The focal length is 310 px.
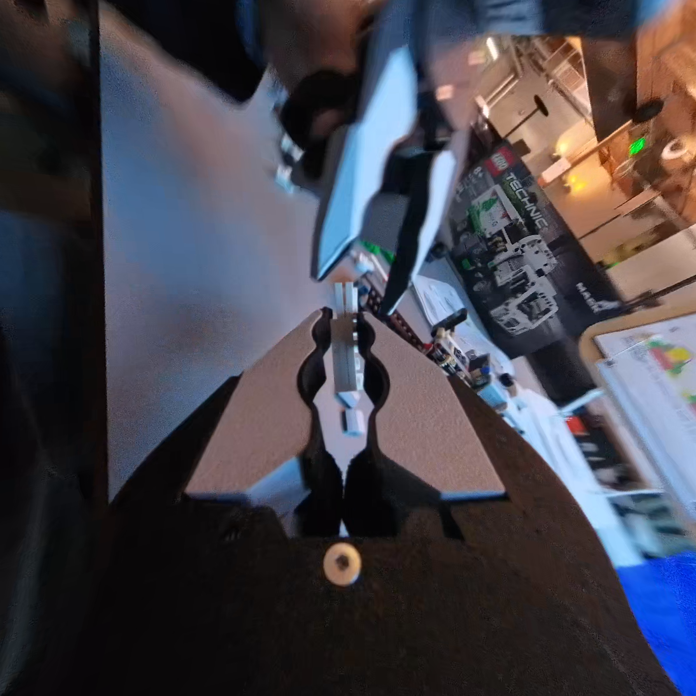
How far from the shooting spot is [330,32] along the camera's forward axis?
16.3 centimetres

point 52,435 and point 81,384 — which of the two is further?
point 81,384

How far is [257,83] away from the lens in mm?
228

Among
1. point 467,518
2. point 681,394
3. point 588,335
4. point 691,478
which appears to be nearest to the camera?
point 467,518

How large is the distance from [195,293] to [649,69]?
7.182 metres

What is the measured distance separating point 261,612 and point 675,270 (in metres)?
7.225

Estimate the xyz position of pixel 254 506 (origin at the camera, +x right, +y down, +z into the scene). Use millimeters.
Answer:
(-19, 32, 63)

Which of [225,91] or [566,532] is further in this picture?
[225,91]

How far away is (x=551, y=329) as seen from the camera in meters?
0.540

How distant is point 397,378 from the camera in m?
0.094

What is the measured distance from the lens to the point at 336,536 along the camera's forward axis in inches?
6.85

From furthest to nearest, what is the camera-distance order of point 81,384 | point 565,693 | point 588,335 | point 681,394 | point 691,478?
point 588,335
point 681,394
point 691,478
point 81,384
point 565,693

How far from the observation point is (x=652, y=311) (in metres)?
0.489

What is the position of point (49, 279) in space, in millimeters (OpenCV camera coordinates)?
(-242, -55, 255)

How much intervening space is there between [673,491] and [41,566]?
61.9 centimetres

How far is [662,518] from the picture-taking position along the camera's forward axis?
2.757 metres

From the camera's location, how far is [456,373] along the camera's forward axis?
281 mm

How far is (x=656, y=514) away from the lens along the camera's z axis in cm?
277.2

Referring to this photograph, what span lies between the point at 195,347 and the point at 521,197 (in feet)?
1.977

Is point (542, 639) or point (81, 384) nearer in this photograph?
point (542, 639)

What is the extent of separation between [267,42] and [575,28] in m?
0.162

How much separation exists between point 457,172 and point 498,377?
189 millimetres

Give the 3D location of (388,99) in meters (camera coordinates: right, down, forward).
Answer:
(0.018, -0.109, 0.138)
